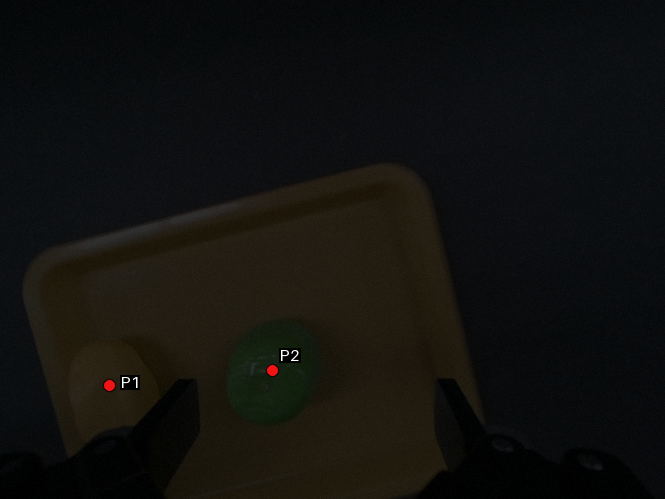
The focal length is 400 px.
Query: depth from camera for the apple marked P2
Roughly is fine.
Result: ~28 centimetres
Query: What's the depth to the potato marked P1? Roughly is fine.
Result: ~29 centimetres
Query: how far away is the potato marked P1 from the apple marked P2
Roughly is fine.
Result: ~13 centimetres
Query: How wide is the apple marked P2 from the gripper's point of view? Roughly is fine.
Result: ~7 centimetres
